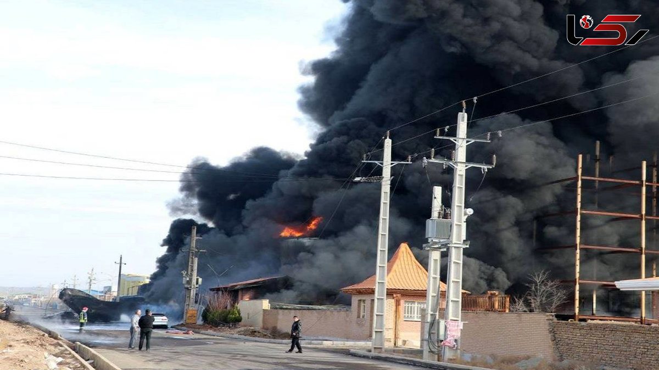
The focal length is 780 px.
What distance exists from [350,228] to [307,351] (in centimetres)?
4030

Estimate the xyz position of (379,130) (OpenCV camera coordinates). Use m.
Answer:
(5.01, -5.51, 78.31)

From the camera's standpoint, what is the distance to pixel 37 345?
1217 inches

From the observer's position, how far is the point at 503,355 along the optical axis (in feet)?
97.1

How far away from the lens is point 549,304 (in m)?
56.9

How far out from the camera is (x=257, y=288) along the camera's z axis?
2576 inches

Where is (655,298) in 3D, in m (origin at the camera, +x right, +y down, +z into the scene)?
(12.89, 4.48, 30.72)

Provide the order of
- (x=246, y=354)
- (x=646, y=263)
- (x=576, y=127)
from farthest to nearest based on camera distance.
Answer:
(x=576, y=127) > (x=646, y=263) > (x=246, y=354)

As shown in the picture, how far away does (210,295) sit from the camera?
7512 centimetres

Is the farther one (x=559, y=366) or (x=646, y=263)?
(x=646, y=263)

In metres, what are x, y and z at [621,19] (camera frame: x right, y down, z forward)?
(26.14, -14.83, 69.56)

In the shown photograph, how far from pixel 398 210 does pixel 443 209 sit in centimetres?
4169

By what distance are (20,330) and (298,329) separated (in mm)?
19254

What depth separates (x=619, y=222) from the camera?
60.8m

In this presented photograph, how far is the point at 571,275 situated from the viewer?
60594 millimetres

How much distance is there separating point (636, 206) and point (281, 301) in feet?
95.8

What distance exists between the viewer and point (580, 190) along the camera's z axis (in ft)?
157

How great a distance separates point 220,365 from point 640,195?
156ft

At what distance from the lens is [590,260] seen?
5997 centimetres

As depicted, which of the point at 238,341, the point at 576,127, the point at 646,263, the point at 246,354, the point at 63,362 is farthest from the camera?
the point at 576,127

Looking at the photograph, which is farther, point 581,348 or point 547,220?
point 547,220

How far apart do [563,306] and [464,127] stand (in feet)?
119

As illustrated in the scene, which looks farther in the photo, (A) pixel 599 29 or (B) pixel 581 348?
(A) pixel 599 29
